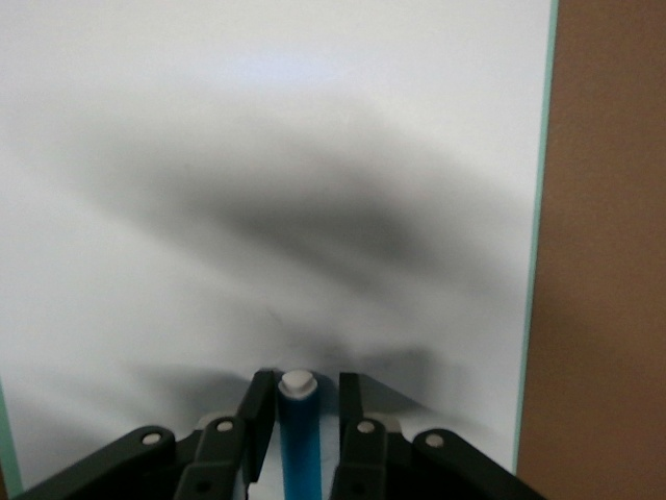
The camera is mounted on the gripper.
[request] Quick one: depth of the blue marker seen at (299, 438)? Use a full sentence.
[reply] In camera coordinates, the blue marker seen at (299, 438) has a depth of 6.0 inches.
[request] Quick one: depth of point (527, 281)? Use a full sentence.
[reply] In camera coordinates, point (527, 281) has a depth of 5.9 inches.
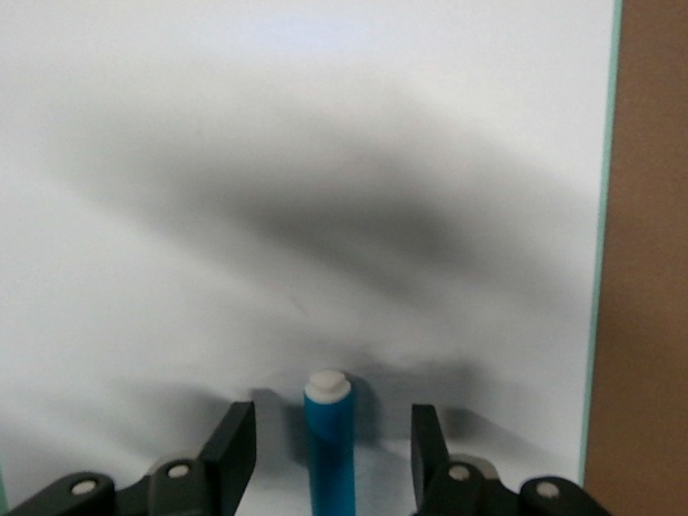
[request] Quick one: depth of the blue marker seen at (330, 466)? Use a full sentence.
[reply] In camera coordinates, the blue marker seen at (330, 466) has a depth of 6.3 inches.
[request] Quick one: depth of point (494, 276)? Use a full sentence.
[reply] In camera coordinates, point (494, 276) has a depth of 6.1 inches.
